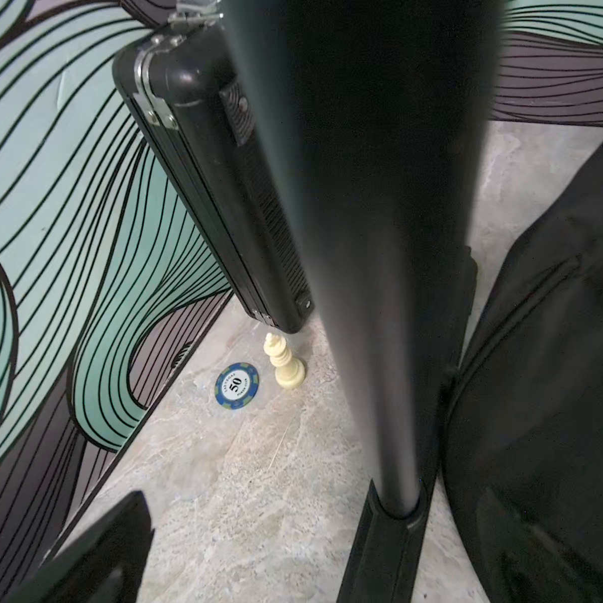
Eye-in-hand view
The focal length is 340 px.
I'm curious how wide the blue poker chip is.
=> 4.1 cm
